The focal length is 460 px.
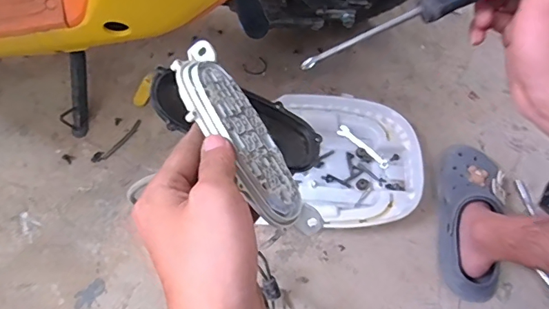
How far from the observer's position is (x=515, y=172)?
2.821 feet

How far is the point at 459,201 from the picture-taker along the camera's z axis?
746mm

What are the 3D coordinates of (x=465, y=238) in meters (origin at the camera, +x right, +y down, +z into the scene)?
(0.303, 0.133, 0.725)

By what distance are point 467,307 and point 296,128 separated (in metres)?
0.55

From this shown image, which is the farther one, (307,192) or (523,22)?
(307,192)

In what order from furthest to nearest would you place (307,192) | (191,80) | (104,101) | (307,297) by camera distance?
(104,101)
(307,192)
(307,297)
(191,80)

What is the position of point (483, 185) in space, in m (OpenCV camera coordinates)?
(0.349, 0.051, 0.762)

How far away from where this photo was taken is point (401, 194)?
79.5 centimetres

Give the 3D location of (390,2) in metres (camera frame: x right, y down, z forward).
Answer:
(0.236, -0.311, 0.935)

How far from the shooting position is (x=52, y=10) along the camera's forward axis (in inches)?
27.88

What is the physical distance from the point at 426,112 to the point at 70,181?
69.3 centimetres

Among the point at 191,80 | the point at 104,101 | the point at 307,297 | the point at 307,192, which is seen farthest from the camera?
the point at 104,101

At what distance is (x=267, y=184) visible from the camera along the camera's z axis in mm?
288

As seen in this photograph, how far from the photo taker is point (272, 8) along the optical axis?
0.78 m

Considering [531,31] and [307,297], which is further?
[307,297]

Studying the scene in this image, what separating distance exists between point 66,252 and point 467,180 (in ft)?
2.25

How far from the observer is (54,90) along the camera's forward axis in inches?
36.00

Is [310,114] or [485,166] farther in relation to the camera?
[310,114]

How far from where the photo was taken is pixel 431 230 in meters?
0.79

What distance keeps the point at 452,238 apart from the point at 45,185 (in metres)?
0.71

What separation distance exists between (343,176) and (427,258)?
201 mm

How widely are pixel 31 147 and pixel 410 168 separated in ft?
2.31

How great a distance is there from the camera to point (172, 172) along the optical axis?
0.26m
